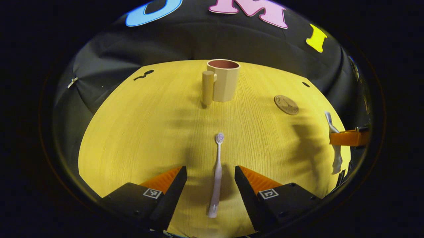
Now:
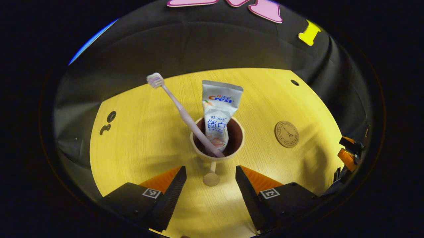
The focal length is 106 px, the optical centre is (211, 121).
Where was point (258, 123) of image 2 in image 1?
[260, 91]
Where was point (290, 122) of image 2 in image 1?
[290, 99]
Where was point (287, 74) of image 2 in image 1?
[301, 79]
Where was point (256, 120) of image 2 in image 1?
[259, 89]
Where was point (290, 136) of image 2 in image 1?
[289, 106]
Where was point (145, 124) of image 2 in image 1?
[175, 76]
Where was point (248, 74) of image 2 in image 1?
[264, 69]
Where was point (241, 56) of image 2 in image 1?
[258, 54]
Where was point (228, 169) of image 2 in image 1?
[224, 107]
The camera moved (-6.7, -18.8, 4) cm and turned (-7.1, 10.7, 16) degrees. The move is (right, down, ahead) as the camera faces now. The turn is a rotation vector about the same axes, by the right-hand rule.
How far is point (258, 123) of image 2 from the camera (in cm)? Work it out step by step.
In image 1: (260, 91)
Lens distortion: too large to triangulate
Depth ≈ 26.8 cm
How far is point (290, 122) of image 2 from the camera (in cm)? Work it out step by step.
In image 1: (290, 99)
Lens distortion: too large to triangulate
Depth ≈ 26.9 cm
